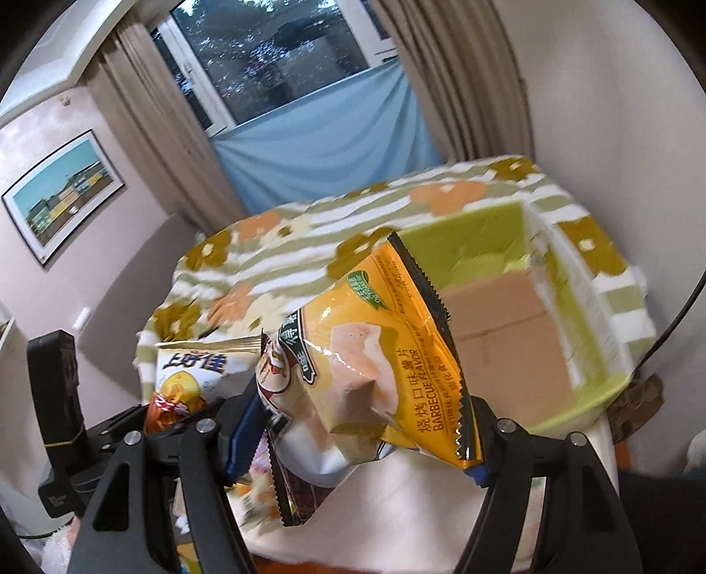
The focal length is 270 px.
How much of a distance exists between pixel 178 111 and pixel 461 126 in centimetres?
151.8

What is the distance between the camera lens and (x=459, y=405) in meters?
0.078

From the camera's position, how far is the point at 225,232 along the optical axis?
4.331 ft

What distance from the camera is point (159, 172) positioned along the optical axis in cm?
122.2

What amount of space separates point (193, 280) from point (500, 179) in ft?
4.761

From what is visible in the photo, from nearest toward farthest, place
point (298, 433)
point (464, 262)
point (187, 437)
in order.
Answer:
point (187, 437), point (298, 433), point (464, 262)

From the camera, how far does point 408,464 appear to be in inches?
11.34

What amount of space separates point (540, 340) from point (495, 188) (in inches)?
30.20

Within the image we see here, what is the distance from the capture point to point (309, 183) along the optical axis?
5.077 ft

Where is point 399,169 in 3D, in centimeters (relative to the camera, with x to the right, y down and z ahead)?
(26.6, -77.7, 144.2)

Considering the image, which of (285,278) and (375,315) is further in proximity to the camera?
(285,278)

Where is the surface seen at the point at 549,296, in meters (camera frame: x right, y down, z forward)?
(0.284, -0.008, 0.320)

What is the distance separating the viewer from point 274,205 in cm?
166.3

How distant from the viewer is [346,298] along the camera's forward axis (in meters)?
0.099

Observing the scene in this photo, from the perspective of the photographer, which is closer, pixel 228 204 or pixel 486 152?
pixel 486 152

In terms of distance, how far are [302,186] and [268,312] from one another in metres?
0.979

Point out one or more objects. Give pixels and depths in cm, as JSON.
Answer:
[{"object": "open green cardboard box", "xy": [569, 283], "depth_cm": 25.3}, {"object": "dark red snack bag", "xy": [287, 486], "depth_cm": 8.8}, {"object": "yellow barbecue chip bag", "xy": [375, 362], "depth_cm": 8.5}, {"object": "white flowered tablecloth", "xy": [397, 521], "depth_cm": 23.9}]

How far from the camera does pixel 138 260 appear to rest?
1136 millimetres
